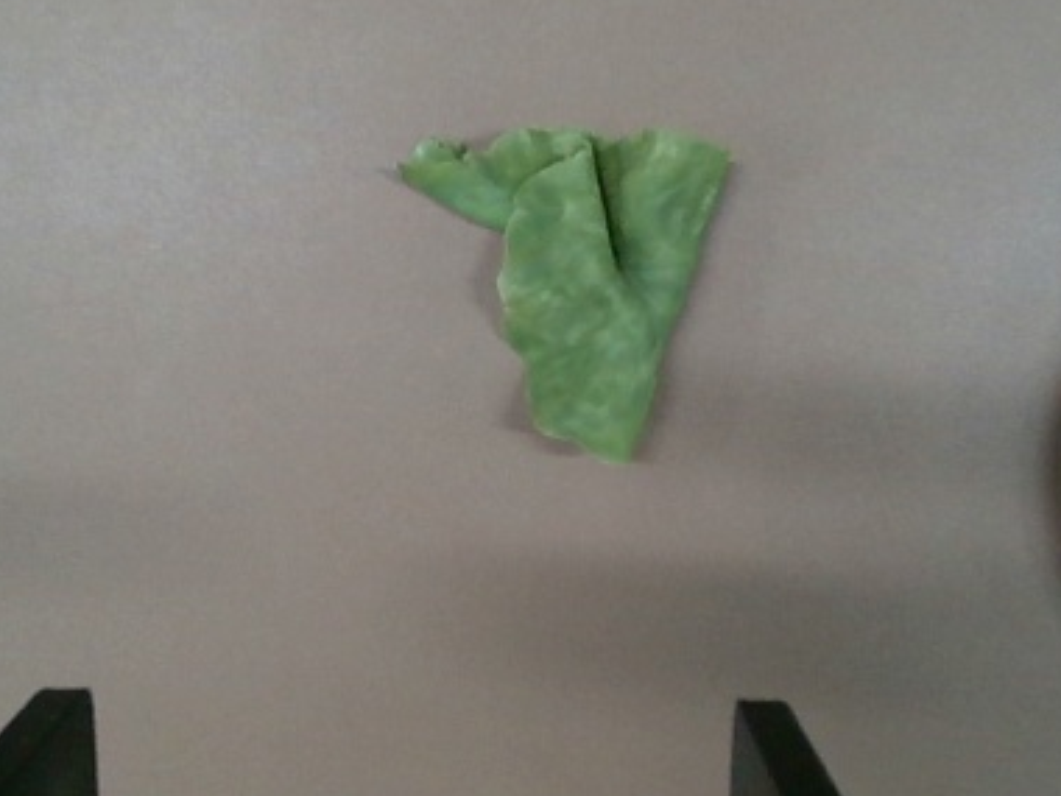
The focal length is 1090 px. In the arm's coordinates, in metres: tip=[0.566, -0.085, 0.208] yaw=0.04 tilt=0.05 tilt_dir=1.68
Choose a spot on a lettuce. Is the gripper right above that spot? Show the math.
Lettuce: at (587, 275)
Going straight down, the gripper lands at: (457, 499)
Gap right in the image ~ 0.045 m
Gap up in the image ~ 0.076 m
Image right, in the arm's axes = (cos(yaw), sin(yaw)) = (cos(0.04), sin(0.04)) = (0.999, 0.040)
Image up, in the arm's axes = (-sin(yaw), cos(yaw)) = (-0.040, 0.999)
Move = gap right * image right + gap up * image up = 0.045 * (0.999, 0.040) + 0.076 * (-0.040, 0.999) = (0.042, 0.078) m
Target = tip + move = (0.566, -0.085) + (0.042, 0.078) = (0.608, -0.007) m
Distance to move = sqrt(0.042**2 + 0.078**2) = 0.089 m
Lined up (within 0.02 m)? 0.089 >= 0.02, so no
